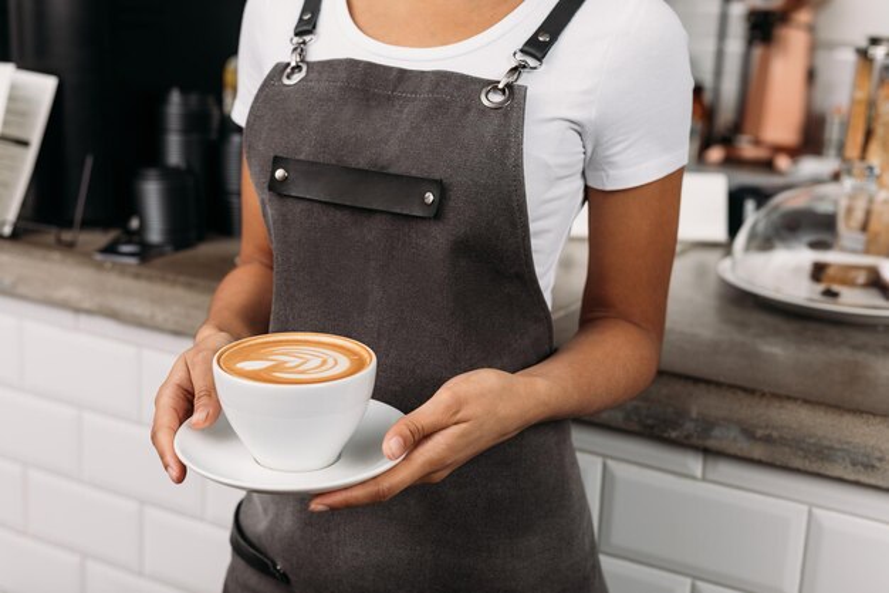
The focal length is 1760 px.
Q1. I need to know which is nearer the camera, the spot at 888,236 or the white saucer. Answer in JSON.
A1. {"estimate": "white saucer"}

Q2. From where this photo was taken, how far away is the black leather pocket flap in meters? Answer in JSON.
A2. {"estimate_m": 1.35}

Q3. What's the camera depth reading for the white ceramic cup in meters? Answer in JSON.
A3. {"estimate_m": 1.18}

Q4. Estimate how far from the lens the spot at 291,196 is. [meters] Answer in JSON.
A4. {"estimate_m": 1.39}

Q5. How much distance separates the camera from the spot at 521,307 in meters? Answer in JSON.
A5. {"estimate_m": 1.37}

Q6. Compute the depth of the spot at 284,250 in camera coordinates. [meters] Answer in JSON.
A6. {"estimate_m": 1.41}

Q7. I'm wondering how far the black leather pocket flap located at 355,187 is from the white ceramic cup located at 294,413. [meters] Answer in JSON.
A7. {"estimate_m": 0.24}

